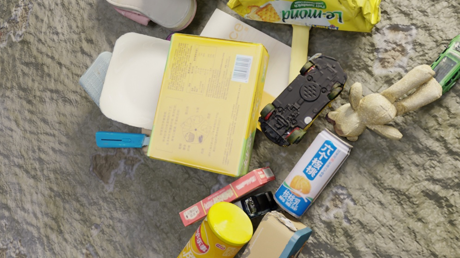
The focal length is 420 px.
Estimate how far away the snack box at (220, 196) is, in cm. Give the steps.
Edges: (181, 220), (272, 170)
Real span ≈ 16.8 cm
Span in the image = √((272 − 181)² + (220 − 170)²) = 104 px
Depth = focal length × real span ÷ span in the image = 420 × 16.8 ÷ 104 = 67.8 cm
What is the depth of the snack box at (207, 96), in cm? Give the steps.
Edges: (223, 39), (196, 168)
Real span ≈ 21.5 cm
Span in the image = √((223 − 196)² + (168 − 39)²) = 132 px
Depth = focal length × real span ÷ span in the image = 420 × 21.5 ÷ 132 = 68.4 cm
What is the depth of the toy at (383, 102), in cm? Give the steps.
Edges: (327, 120), (442, 89)
Real span ≈ 16.8 cm
Span in the image = √((442 − 327)² + (120 − 89)²) = 119 px
Depth = focal length × real span ÷ span in the image = 420 × 16.8 ÷ 119 = 59.3 cm
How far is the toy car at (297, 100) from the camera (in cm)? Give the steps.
Edges: (338, 62), (268, 138)
Real span ≈ 15.5 cm
Span in the image = √((338 − 268)² + (138 − 62)²) = 103 px
Depth = focal length × real span ÷ span in the image = 420 × 15.5 ÷ 103 = 63.2 cm
